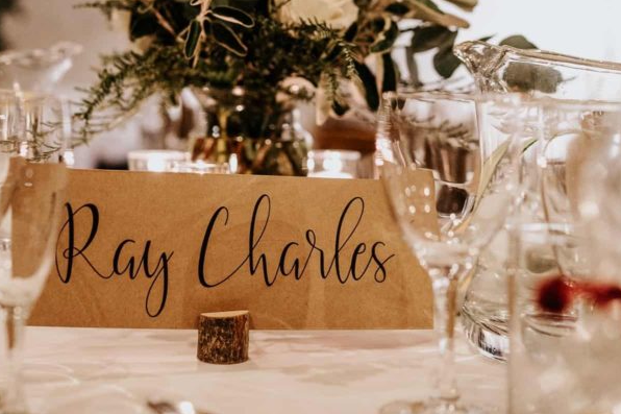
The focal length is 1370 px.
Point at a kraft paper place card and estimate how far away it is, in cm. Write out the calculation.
Position in the image: (219, 249)
Edge pixels: (14, 233), (423, 271)
Size in pixels = sqrt((423 - 14)^2 + (271 - 233)^2) = 411 px
Real size: about 26.6 cm
Depth = focal length * real size / size in pixels = 1370 * 26.6 / 411 = 88.7 cm
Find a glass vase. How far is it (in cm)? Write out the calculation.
Position in the image: (251, 134)
Edge pixels: (205, 119), (308, 150)
Size in pixels = sqrt((308 - 205)^2 + (150 - 119)^2) = 108 px
Real size: about 8.0 cm
Depth = focal length * real size / size in pixels = 1370 * 8.0 / 108 = 101.5 cm
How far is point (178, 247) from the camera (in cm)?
88.1
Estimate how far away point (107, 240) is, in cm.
87.6
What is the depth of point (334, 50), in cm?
96.8
